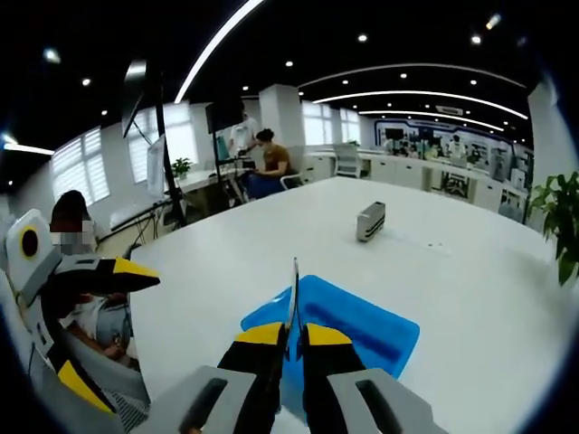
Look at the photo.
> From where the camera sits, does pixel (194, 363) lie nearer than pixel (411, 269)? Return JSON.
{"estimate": true}
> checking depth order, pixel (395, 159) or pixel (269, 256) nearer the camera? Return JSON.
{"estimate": "pixel (269, 256)"}
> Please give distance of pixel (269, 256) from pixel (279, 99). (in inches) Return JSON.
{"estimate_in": 154.6}
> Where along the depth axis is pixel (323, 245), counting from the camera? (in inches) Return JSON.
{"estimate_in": 17.0}
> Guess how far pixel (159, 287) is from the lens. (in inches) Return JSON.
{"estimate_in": 12.8}
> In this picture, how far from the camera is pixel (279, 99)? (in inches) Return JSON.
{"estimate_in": 126.5}
